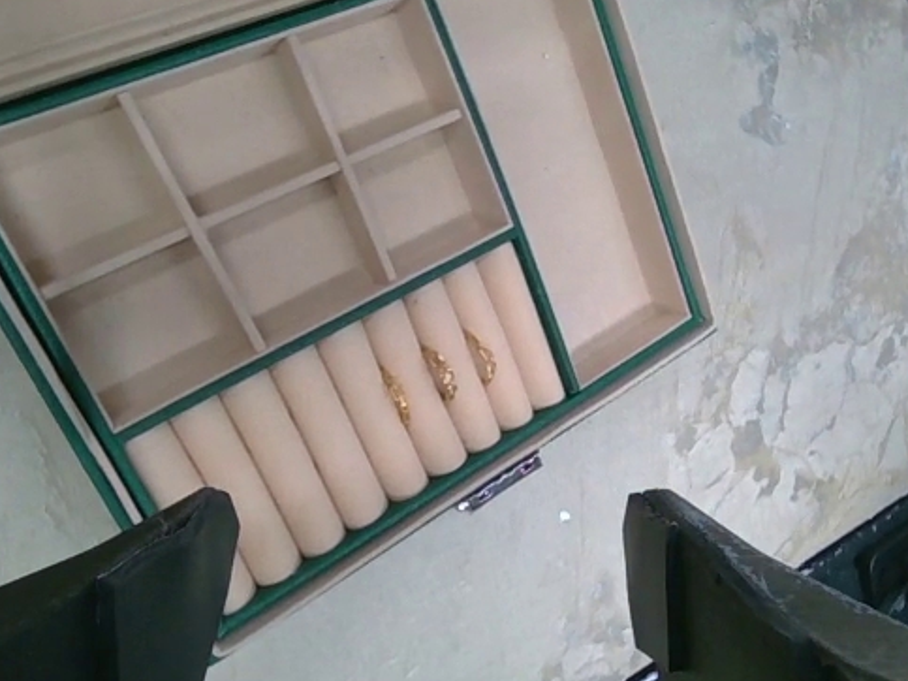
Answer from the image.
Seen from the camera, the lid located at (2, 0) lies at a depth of 189 millimeters.
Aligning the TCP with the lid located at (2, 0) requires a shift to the left.
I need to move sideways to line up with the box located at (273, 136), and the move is 57 millimeters left.
